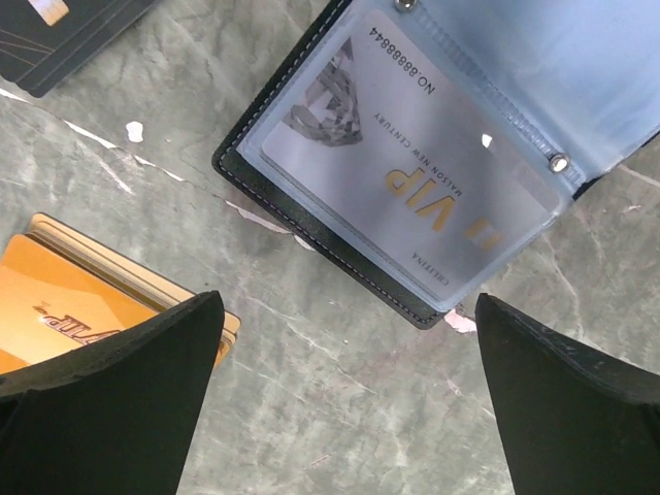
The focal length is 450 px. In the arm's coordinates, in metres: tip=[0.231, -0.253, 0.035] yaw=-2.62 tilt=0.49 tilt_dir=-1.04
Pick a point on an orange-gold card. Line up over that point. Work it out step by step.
Orange-gold card: at (53, 309)
Spot straight below the gripper: (350, 277)
Offset right in the image ≈ -0.116 m
Offset up in the image ≈ -0.015 m
Image right, in the arm's axes = (cos(yaw), sin(yaw)) = (cos(-2.62), sin(-2.62)) = (-0.867, -0.498)
Image up, in the arm's axes = (-sin(yaw), cos(yaw)) = (0.498, -0.867)
Move = offset right * image right + offset up * image up = -0.116 * (-0.867, -0.498) + (-0.015) * (0.498, -0.867) = (0.093, 0.071) m
New position = tip + move = (0.231, -0.253) + (0.093, 0.071) = (0.324, -0.182) m
Distance to move = sqrt(0.093^2 + 0.071^2) = 0.117 m
Lined up before the move (within 0.02 m)? 0.117 >= 0.02, so no
